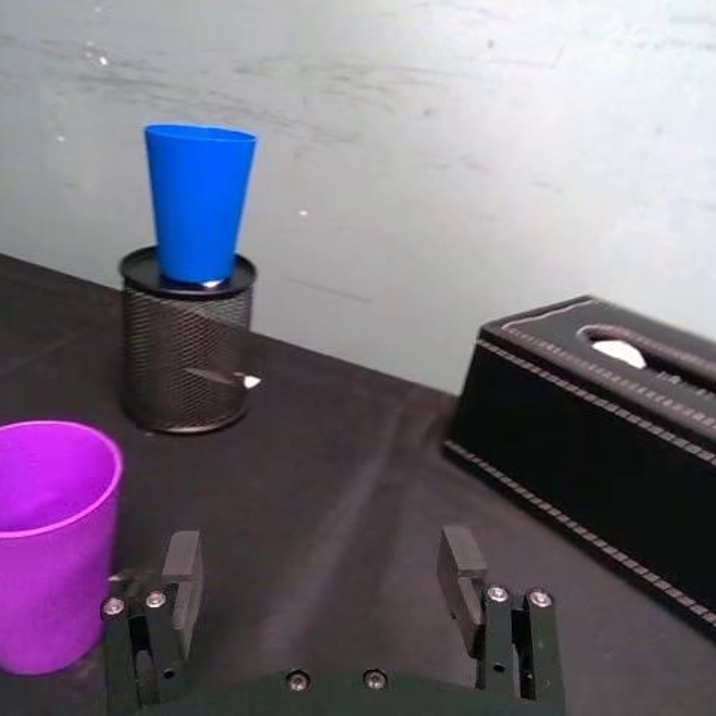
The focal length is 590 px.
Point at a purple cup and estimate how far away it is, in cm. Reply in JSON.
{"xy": [30, 539], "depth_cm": 17.5}
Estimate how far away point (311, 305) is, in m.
0.790
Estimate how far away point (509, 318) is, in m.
0.355
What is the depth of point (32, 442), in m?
0.235
